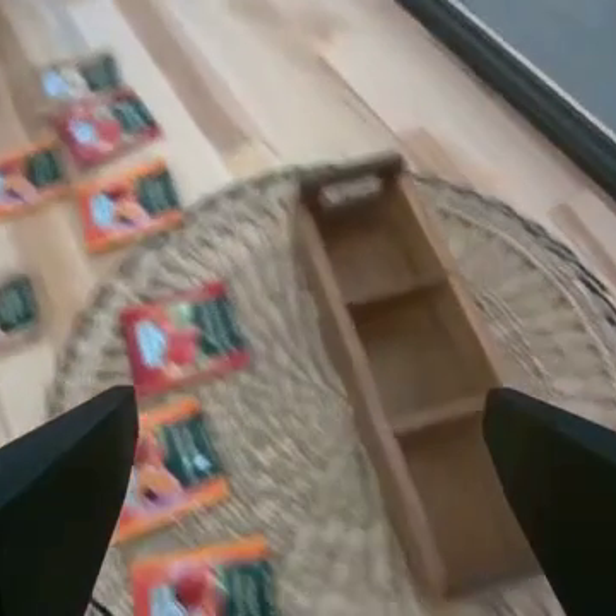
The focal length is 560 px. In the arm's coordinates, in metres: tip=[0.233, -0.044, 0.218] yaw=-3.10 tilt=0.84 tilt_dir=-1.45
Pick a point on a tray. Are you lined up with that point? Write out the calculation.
Tray: pixel (402, 334)
Spot straight below the gripper: (312, 532)
Gap right in the image: about 0.060 m
Gap up in the image: about 0.112 m
Image right, in the arm's axes = (cos(yaw), sin(yaw)) = (cos(-3.10), sin(-3.10)) = (-0.999, -0.042)
Image up, in the arm's axes = (-sin(yaw), cos(yaw)) = (0.042, -0.999)
Move = gap right * image right + gap up * image up = 0.060 * (-0.999, -0.042) + 0.112 * (0.042, -0.999) = (-0.055, -0.114) m
Target = tip + move = (0.233, -0.044) + (-0.055, -0.114) = (0.178, -0.158) m
Length of the move = sqrt((-0.055)^2 + (-0.114)^2) = 0.127 m
Lined up (within 0.02 m)? 0.127 >= 0.02, so no
